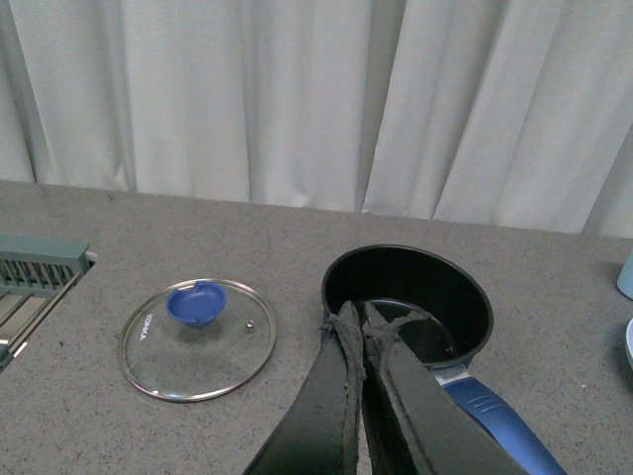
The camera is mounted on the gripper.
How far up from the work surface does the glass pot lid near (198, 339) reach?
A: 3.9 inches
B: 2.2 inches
B
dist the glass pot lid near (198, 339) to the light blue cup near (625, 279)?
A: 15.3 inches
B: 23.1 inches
B
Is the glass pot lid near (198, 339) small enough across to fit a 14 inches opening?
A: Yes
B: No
A
